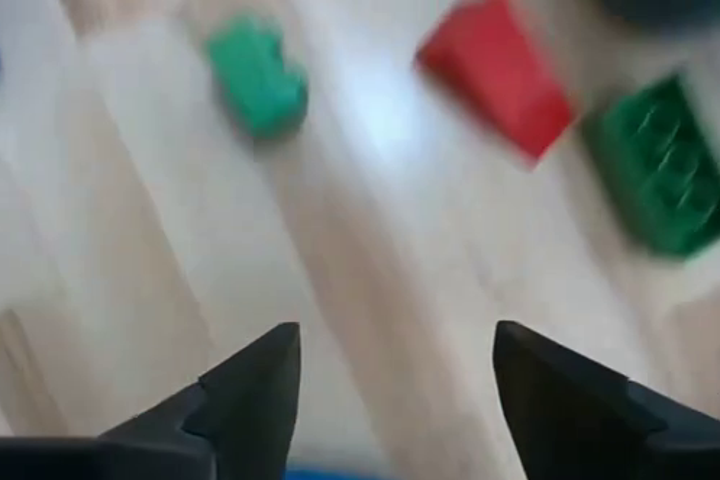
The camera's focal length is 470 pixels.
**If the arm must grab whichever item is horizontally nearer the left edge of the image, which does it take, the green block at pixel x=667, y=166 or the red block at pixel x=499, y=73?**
the red block

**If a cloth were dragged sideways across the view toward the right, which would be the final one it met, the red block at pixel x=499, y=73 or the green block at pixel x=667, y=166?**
the green block

